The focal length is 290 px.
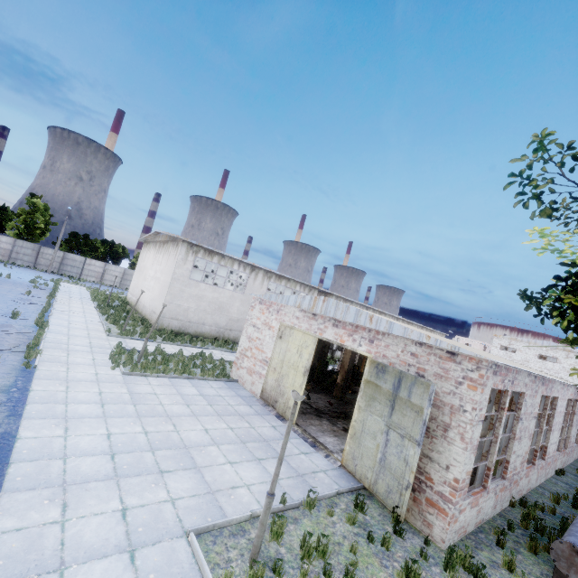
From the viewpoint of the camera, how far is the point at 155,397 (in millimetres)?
11555

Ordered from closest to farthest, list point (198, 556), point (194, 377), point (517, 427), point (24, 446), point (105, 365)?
point (198, 556) → point (24, 446) → point (517, 427) → point (105, 365) → point (194, 377)

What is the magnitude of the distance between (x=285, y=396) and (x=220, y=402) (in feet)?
9.62

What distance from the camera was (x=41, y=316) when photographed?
17453 mm

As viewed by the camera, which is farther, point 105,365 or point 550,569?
point 105,365

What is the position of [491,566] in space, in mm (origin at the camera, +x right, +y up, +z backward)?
(5130, -7027, -7312)

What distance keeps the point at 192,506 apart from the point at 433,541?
633cm

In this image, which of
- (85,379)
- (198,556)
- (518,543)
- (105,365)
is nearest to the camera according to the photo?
(198,556)

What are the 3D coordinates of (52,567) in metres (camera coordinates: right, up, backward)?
(-3.70, -4.36, -4.53)

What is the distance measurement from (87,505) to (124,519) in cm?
83

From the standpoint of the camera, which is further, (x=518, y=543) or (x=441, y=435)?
(x=518, y=543)

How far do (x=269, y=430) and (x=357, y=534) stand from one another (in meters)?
5.04

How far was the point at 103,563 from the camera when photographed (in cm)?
480

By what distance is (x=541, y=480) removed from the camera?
14047 mm

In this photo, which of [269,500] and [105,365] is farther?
[105,365]

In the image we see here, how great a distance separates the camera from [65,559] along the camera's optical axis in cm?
470

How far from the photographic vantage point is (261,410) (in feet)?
43.8

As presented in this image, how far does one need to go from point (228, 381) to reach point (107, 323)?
12.1 meters

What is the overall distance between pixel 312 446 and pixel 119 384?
820cm

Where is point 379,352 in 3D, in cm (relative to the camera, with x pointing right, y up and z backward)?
(320, -225, -1020)

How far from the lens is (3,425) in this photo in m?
7.44

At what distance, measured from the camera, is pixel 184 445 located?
28.9ft

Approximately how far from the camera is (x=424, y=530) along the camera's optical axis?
7.84 m
